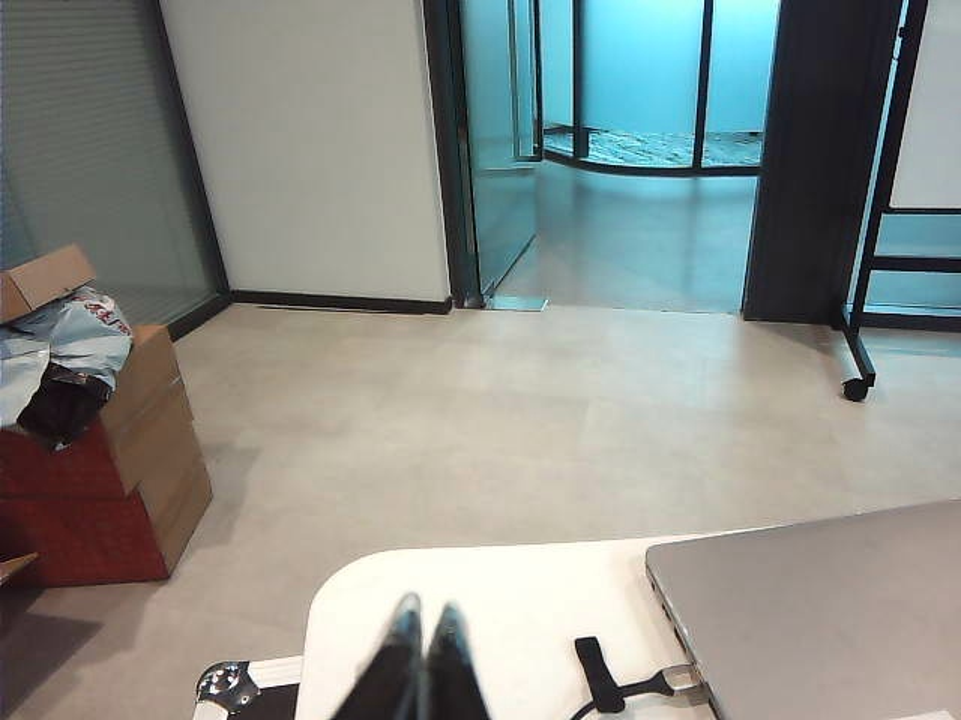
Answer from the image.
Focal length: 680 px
Tell me whether the silver laptop is left or right of the end effector.

Right

If the gripper moves 0.1 metres in the direction it points, is it still short of the silver laptop, or not?

Yes

